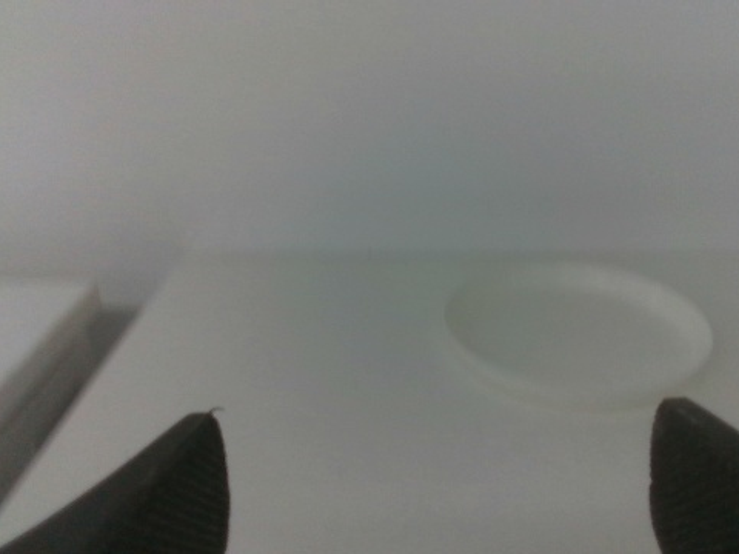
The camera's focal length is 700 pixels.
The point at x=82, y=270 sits sixty-seven centimetres from the camera.
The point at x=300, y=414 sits forty-two centimetres from the camera.
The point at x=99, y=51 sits fifty-eight centimetres from the camera.
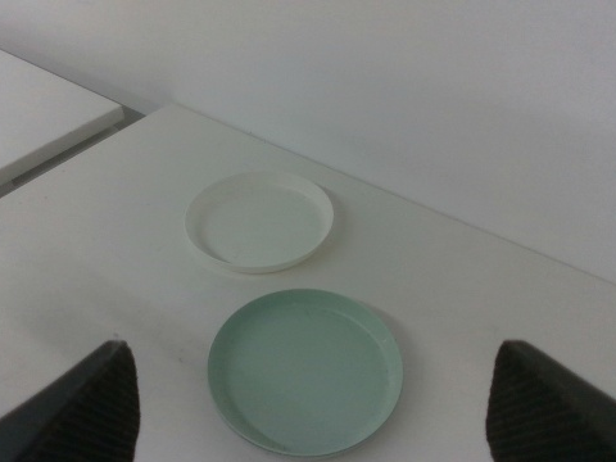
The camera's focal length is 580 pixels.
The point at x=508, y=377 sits eleven centimetres from the camera.
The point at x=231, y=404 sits fifty-two centimetres from the camera.
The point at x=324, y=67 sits seventy-three centimetres from the camera.
